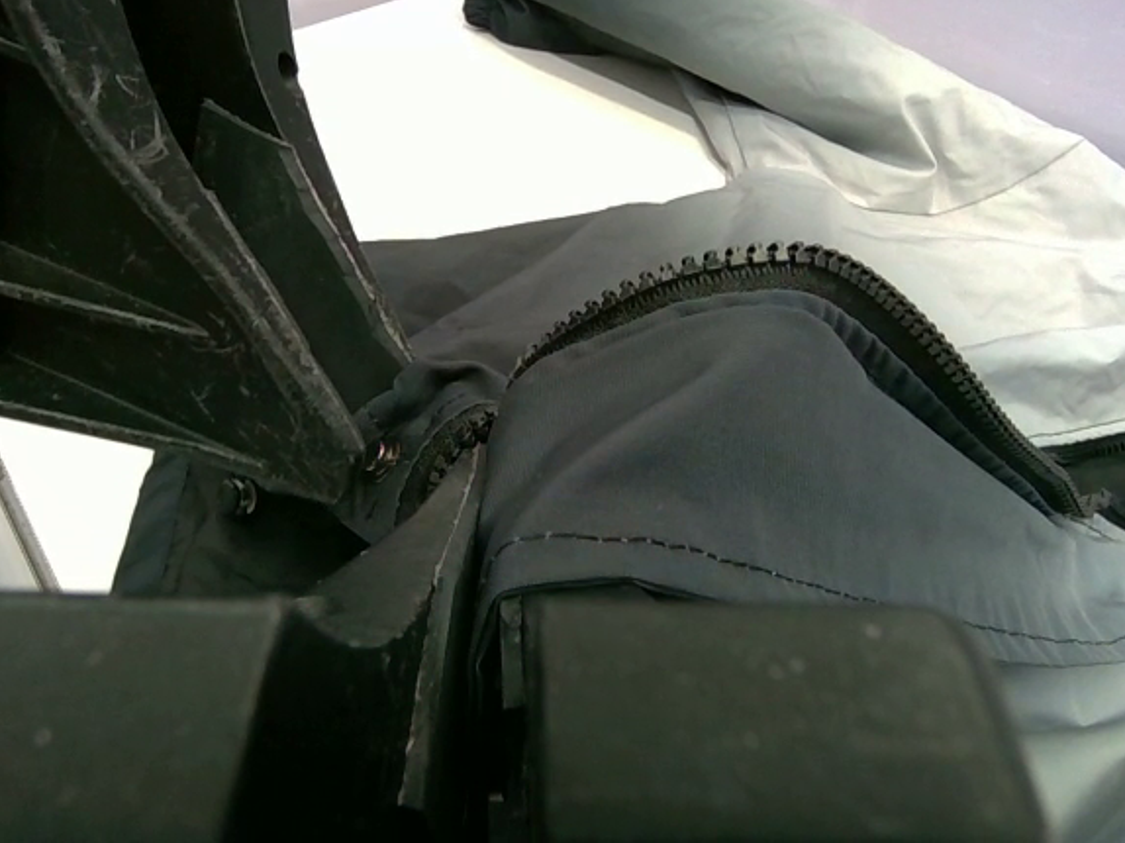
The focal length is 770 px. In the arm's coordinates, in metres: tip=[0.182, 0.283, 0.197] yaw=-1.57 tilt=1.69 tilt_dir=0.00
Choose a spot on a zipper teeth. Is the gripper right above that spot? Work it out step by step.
Zipper teeth: pixel (775, 265)
Going straight down, the gripper lands at: (510, 780)
Offset right in the picture ≈ 0.046 m
Offset up in the picture ≈ 0.010 m
Picture right, in the arm's axes = (cos(yaw), sin(yaw)) = (cos(-1.57), sin(-1.57)) = (0.001, -1.000)
Picture up, in the arm's axes = (-sin(yaw), cos(yaw)) = (1.000, 0.001)
Move = offset right × picture right + offset up × picture up = 0.046 × (0.001, -1.000) + 0.010 × (1.000, 0.001) = (0.010, -0.046) m
Goal = tip + move = (0.182, 0.283) + (0.010, -0.046) = (0.192, 0.237) m
Distance to move = √(0.010² + (-0.046)²) = 0.047 m
Lined up (within 0.02 m)? 0.047 ≥ 0.02, so no
